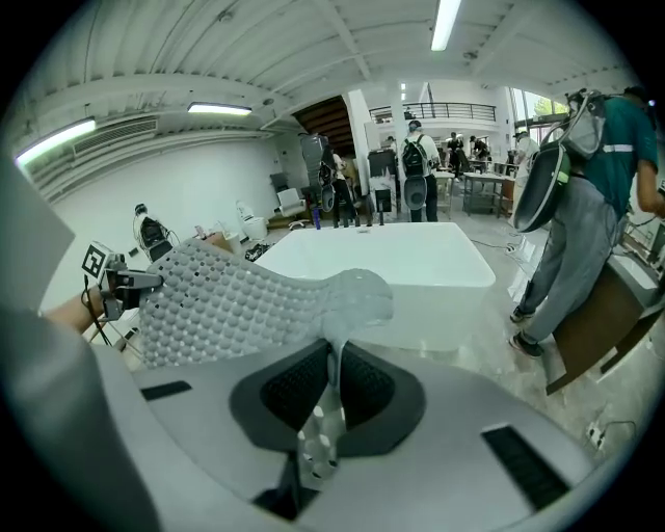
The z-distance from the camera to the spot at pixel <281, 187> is 158.2 in.
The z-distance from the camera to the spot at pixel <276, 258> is 47.1 in.
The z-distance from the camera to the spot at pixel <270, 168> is 151.4 in.
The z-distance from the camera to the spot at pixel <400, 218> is 106.5 in.
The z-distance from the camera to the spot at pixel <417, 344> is 31.5 in.
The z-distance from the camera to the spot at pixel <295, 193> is 126.2 in.
